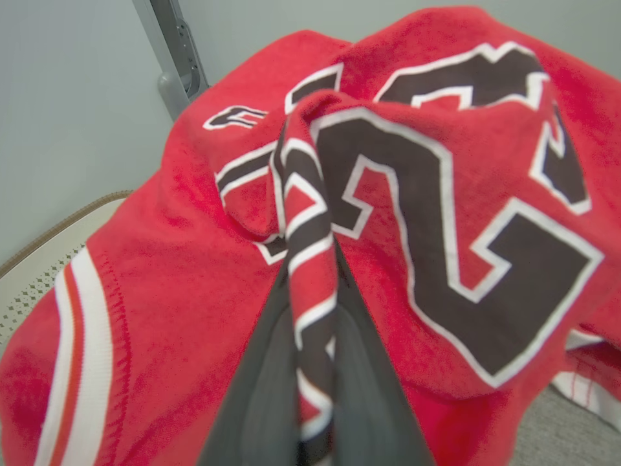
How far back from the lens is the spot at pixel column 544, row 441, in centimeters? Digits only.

10.6

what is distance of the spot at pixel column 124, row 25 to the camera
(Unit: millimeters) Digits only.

408

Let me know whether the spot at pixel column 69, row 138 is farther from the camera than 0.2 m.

Yes.

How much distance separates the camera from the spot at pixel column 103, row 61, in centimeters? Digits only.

41.0

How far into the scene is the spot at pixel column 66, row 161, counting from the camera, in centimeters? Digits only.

43.7

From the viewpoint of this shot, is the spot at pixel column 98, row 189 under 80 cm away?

Yes.

